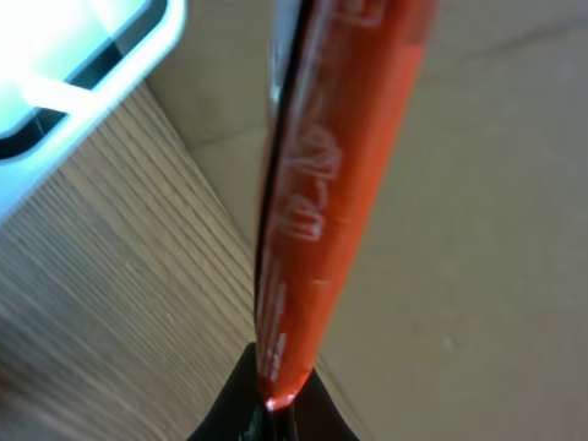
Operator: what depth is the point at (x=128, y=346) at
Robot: About 0.192 m
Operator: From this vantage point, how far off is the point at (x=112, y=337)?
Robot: About 0.185 m
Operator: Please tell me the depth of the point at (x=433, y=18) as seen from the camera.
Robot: About 0.164 m
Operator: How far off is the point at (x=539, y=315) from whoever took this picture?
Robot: About 0.242 m
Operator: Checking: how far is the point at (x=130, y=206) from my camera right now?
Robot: About 0.202 m
